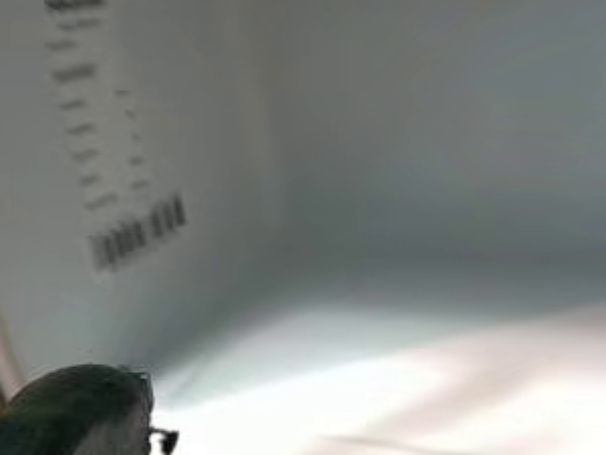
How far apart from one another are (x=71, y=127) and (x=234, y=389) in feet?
0.401

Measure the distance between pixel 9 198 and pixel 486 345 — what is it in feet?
0.634

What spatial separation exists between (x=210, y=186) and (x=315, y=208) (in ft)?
0.215

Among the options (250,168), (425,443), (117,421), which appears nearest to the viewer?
(117,421)

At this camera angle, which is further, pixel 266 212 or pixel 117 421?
pixel 266 212

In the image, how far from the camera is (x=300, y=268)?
42.2cm

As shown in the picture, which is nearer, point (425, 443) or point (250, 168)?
point (425, 443)

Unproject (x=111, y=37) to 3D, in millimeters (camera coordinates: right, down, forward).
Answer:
(-76, -76, 343)

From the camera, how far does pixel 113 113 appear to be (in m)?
0.345

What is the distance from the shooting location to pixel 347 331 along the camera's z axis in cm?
36.2

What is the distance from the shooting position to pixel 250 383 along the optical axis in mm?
340

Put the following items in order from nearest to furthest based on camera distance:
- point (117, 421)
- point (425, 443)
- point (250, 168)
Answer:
point (117, 421) < point (425, 443) < point (250, 168)

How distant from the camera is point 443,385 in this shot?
0.313 metres

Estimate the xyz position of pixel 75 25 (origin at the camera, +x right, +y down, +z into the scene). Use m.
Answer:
(-0.086, -0.077, 0.328)

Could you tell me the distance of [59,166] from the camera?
32.4 centimetres

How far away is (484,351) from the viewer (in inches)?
12.94

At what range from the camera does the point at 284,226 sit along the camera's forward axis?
438 millimetres

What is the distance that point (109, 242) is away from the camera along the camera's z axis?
346mm

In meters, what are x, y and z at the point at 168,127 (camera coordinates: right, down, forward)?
(-0.059, -0.043, 0.373)

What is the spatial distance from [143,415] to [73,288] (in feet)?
0.800

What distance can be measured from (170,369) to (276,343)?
4.8cm

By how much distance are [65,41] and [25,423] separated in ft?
0.889
